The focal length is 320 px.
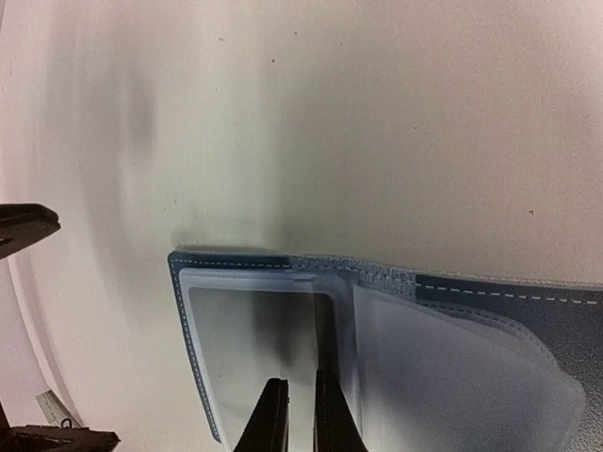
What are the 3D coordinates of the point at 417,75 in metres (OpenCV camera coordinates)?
(0.031, -0.038, 0.072)

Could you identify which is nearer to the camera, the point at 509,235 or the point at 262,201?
the point at 509,235

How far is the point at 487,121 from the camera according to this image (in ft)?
0.22

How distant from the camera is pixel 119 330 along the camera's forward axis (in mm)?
180

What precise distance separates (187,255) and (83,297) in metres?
0.15

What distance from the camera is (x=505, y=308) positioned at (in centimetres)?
7.0

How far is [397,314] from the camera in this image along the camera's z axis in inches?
3.37

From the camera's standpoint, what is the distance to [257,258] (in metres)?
0.11

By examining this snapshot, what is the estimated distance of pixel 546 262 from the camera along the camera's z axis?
2.53 inches

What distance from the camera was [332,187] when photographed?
0.297 ft

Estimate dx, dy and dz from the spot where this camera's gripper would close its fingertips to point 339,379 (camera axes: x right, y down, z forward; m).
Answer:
(0.016, -0.001, 0.006)

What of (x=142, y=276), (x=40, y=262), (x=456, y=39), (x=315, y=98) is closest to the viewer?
(x=456, y=39)

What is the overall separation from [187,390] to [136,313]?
0.05 metres

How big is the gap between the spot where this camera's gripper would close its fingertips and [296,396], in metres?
0.02

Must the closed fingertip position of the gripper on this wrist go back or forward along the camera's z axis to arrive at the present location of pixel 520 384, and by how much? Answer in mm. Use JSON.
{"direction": "back", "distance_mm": 25}

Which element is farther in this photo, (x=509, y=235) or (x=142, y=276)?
(x=142, y=276)

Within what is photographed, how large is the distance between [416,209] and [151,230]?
113 millimetres

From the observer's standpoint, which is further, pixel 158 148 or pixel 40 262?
pixel 40 262

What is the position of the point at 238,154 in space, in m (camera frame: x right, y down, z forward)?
(-0.019, -0.024, 0.105)

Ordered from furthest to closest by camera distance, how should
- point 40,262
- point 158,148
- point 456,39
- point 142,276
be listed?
point 40,262 > point 142,276 > point 158,148 > point 456,39

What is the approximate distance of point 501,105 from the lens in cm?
6.4

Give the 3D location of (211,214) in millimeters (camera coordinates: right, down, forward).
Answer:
(-30, -5, 116)

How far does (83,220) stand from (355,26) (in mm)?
189

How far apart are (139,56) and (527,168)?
0.506ft

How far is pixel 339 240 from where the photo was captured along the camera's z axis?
0.304ft

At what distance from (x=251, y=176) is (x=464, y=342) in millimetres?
82

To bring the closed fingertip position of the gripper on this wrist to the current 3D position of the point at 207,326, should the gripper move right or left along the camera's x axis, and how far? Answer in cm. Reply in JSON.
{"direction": "left", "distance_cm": 3.5}
